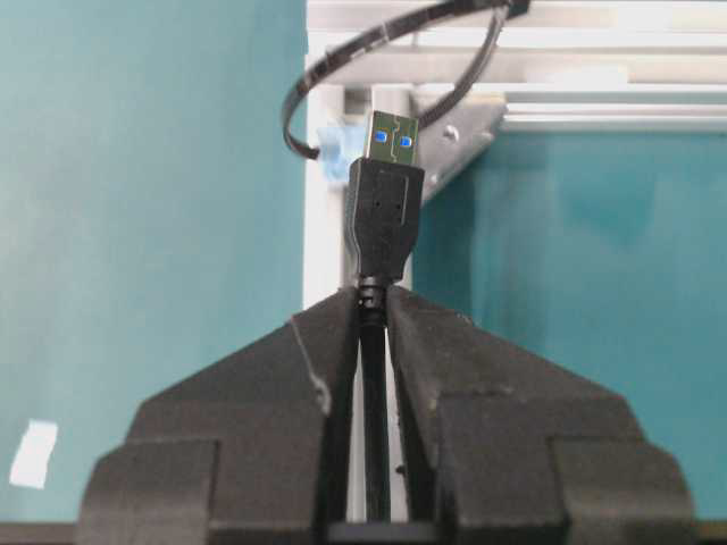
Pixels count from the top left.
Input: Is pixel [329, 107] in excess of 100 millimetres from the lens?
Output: Yes.
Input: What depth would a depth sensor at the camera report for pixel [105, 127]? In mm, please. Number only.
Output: 238
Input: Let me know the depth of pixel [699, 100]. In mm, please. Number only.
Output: 213
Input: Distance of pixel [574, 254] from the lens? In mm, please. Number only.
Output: 226
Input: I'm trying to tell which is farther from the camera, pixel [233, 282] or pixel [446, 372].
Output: pixel [233, 282]
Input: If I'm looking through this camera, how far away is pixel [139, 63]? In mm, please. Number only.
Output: 244
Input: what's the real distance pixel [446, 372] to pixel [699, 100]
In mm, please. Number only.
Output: 161
